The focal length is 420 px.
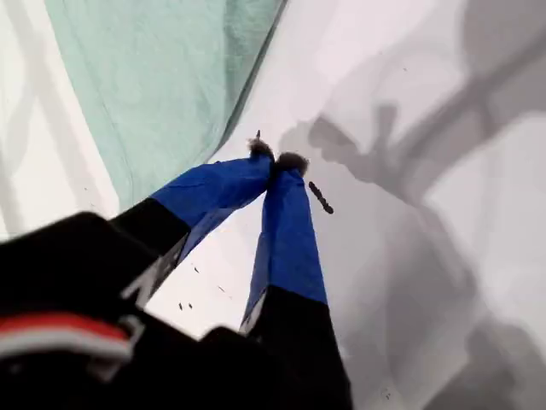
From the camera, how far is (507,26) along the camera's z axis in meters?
0.13

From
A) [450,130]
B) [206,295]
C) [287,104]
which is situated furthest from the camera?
[206,295]

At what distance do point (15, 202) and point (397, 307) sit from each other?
37.1 centimetres

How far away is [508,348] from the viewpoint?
0.15 meters

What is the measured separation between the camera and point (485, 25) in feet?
0.45

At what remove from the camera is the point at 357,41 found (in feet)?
0.54

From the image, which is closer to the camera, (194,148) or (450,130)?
(450,130)

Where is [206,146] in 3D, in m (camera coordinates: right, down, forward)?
(-0.034, -0.031, 0.219)

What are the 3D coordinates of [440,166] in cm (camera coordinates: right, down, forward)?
(6.1, -1.4, 15.2)

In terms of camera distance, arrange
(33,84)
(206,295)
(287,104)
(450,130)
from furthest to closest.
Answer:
(33,84) > (206,295) > (287,104) > (450,130)

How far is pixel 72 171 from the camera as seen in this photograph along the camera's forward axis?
1.052 feet

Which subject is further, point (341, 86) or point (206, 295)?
point (206, 295)

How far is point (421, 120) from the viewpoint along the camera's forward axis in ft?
0.50

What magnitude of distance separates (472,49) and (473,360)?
11.0 centimetres

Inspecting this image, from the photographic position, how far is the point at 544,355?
5.50 inches

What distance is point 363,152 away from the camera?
17.0 cm

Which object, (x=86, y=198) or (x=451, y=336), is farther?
(x=86, y=198)

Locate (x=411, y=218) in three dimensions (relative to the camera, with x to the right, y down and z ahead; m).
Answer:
(0.054, 0.005, 0.162)

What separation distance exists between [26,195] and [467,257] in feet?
1.21

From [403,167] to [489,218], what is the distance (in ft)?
0.11

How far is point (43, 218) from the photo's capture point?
0.37 meters
